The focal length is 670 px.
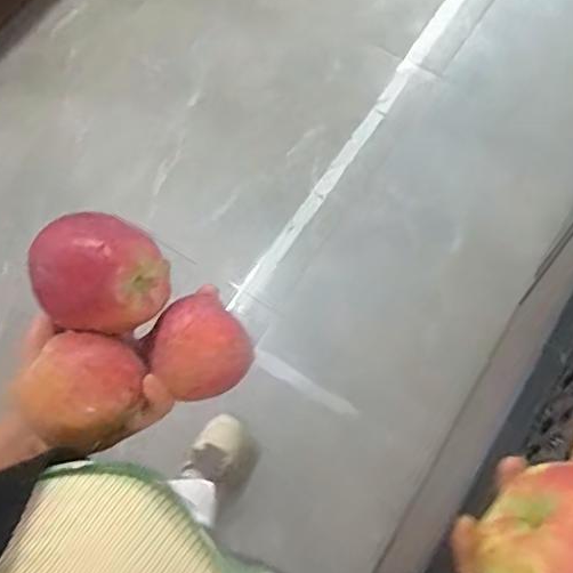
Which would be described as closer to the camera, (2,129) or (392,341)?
(392,341)

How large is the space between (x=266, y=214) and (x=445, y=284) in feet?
1.49

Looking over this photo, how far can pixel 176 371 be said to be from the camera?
1.399 ft

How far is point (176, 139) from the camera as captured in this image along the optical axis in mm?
1718

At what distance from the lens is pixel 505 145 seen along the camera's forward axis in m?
1.59

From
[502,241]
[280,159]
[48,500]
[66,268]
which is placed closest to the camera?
[48,500]

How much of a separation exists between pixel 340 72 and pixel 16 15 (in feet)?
3.02

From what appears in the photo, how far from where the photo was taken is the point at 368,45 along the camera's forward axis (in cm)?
178.6

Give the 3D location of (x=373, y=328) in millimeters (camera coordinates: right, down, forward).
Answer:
(203, 97, 1554)

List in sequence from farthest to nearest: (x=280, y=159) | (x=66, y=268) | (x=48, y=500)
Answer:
(x=280, y=159)
(x=66, y=268)
(x=48, y=500)

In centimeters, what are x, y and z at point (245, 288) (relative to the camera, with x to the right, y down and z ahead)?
(-9.6, 0.4, 159.0)

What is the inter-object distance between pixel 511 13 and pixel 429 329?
90.5 centimetres

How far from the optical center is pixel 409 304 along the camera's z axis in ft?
5.10

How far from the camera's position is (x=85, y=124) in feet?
5.72

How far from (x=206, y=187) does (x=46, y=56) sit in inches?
24.27

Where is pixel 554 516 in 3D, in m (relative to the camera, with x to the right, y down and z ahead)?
(0.133, 0.114, 0.329)

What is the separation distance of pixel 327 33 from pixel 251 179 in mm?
483

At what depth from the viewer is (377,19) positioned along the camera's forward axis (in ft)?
5.95

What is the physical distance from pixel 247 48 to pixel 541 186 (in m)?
0.85

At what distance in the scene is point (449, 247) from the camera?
156.9cm

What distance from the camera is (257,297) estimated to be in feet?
5.26

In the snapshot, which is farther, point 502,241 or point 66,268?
point 502,241

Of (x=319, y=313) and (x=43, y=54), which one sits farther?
(x=43, y=54)
